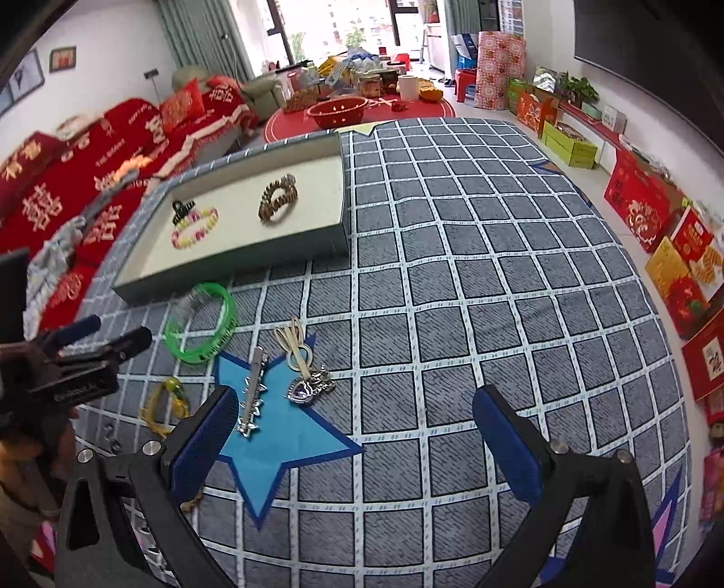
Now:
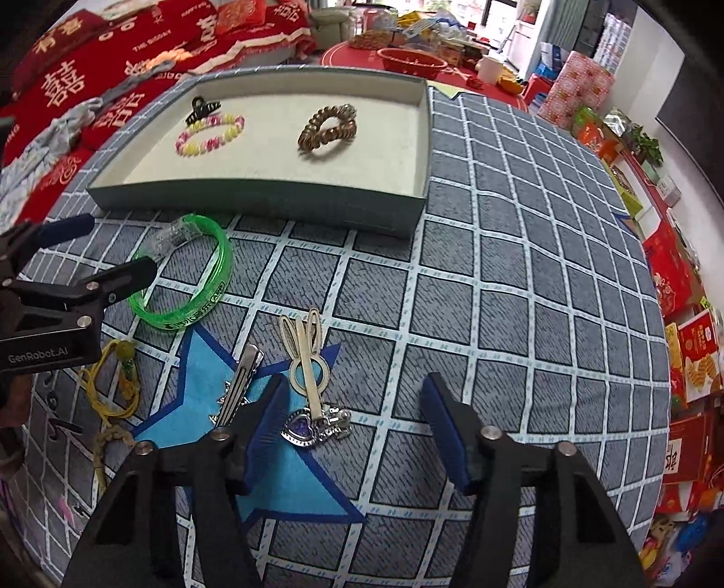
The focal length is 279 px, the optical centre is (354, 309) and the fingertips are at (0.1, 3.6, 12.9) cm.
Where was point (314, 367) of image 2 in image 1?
[301, 352]
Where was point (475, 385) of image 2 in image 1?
[417, 330]
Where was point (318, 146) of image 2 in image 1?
[272, 213]
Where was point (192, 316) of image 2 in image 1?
[216, 348]
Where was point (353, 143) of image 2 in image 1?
[297, 203]
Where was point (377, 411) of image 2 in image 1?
[349, 366]
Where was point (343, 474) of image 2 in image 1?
[337, 417]
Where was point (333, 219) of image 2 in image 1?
[294, 258]
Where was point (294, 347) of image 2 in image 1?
[287, 344]
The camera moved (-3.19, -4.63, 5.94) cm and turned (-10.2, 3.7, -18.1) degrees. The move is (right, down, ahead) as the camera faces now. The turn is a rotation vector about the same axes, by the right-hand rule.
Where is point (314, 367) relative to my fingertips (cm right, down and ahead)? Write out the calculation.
Match in image 1: (301, 352)
Lens distortion: small
Corrected for the turn = (301, 352) rotated by (10.2, -3.7, 18.1) degrees = (280, 282)
Disparity in y = 282 − 367 = -85 px
Pixels from centre = 282 − 309 = -27 px
Depth = (focal length × move down − pixels from centre × move ahead) / disparity = (279 × (-4.63) − (-27) × 5.94) / (-85) = (-1291.77 − (-160.38)) / (-85) = -1131.39 / (-85) = 13.3 cm
Right of the camera ≈ -2.0 cm
Down from the camera ≈ 2.9 cm
From the fingertips = (right, down, depth) − fingertips = (-2.0, 2.9, 13.3) − (0.1, 3.6, 12.9) = (-2.1, -0.7, 0.4) cm
Between the fingers? maybe
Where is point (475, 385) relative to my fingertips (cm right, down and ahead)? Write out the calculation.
Match in image 1: (417, 330)
Lens distortion: small
Corrected for the turn = (417, 330) rotated by (10.2, -3.7, 18.1) degrees = (397, 297)
Disparity in y = 297 − 385 = -88 px
Pixels from centre = 297 − 309 = -12 px
Depth = (focal length × move down − pixels from centre × move ahead) / disparity = (279 × (-4.63) − (-12) × 5.94) / (-88) = (-1291.77 − (-71.28)) / (-88) = -1220.49 / (-88) = 13.9 cm
Right of the camera ≈ 6.6 cm
Down from the camera ≈ 4.2 cm
From the fingertips = (right, down, depth) − fingertips = (6.6, 4.2, 13.9) − (0.1, 3.6, 12.9) = (6.5, 0.6, 1.0) cm
Between the fingers? no
